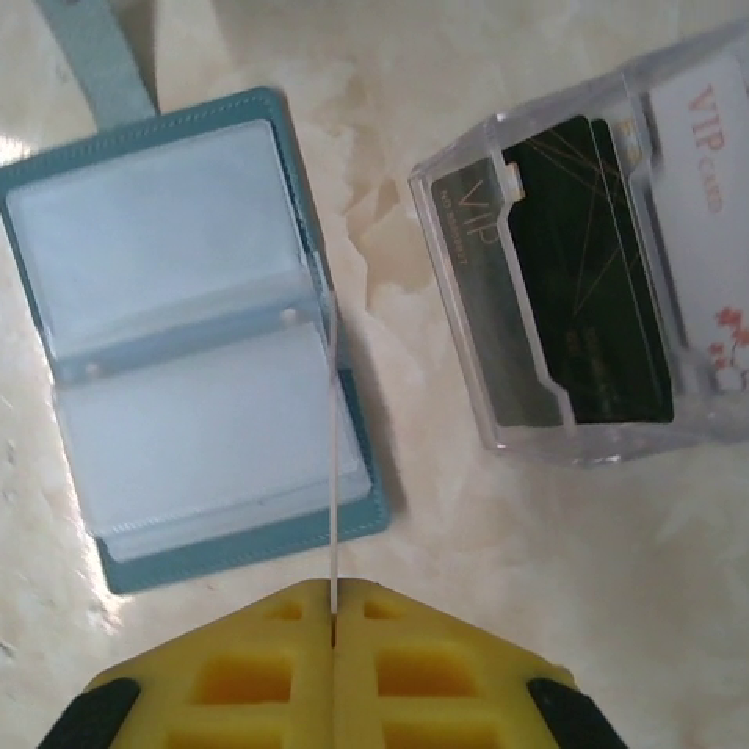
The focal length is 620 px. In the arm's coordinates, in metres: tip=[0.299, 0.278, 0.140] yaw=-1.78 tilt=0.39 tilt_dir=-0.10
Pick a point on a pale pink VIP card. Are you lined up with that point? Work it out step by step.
Pale pink VIP card: at (741, 317)
Where the gripper would land: (348, 465)
Gap right in the picture ≈ 0.109 m
Gap up in the picture ≈ 0.048 m
Picture right, in the arm's axes = (cos(yaw), sin(yaw)) = (cos(-1.78), sin(-1.78)) = (-0.208, -0.978)
Picture up, in the arm's axes = (-sin(yaw), cos(yaw)) = (0.978, -0.208)
Move = gap right · picture right + gap up · picture up = 0.109 · (-0.208, -0.978) + 0.048 · (0.978, -0.208) = (0.024, -0.117) m
New position = tip + move = (0.299, 0.278) + (0.024, -0.117) = (0.323, 0.161) m
Length of the move = √(0.024² + (-0.117)²) = 0.119 m
Lined up (within 0.02 m)? 0.119 ≥ 0.02, so no
